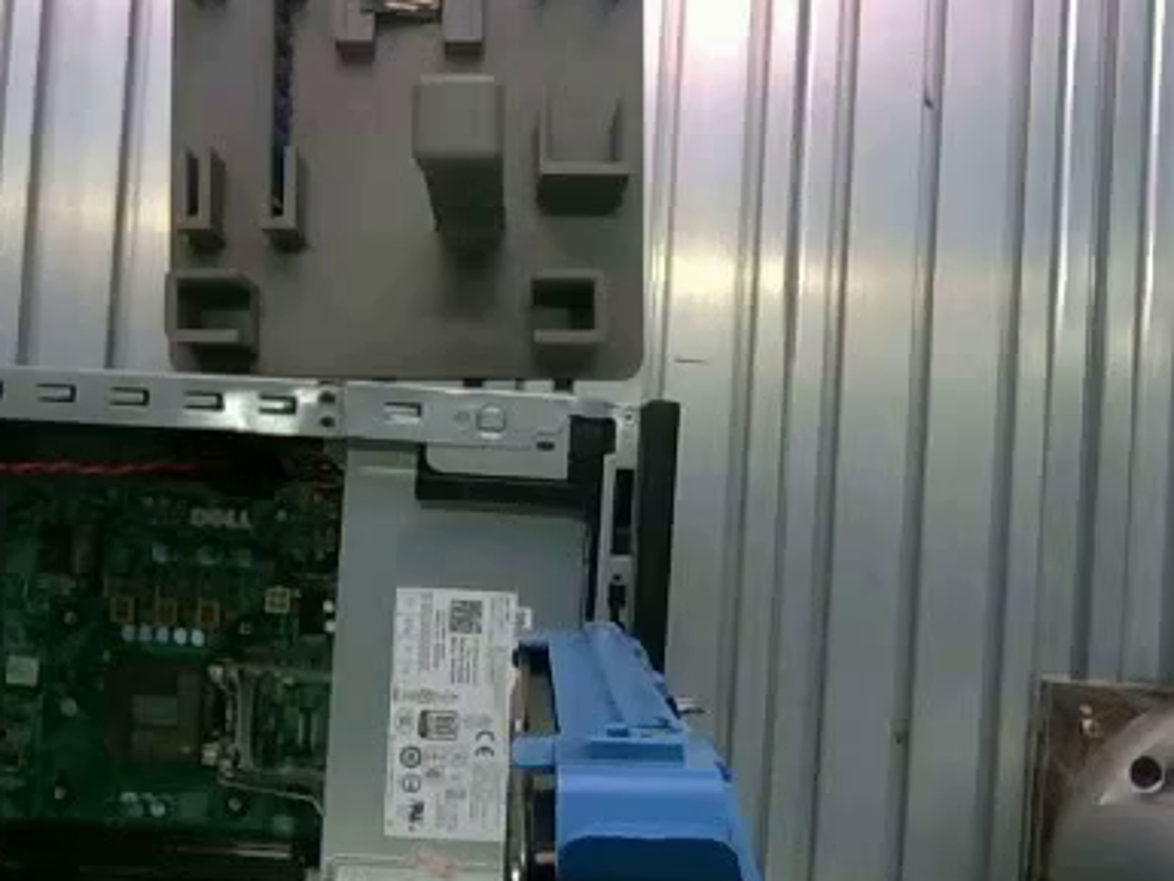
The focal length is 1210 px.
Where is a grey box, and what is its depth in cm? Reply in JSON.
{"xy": [492, 41], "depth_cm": 53.2}
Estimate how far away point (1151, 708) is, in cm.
52.4
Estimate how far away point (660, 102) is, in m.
0.543
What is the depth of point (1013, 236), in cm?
54.5
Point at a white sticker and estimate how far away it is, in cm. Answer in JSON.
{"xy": [452, 635], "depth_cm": 37.7}
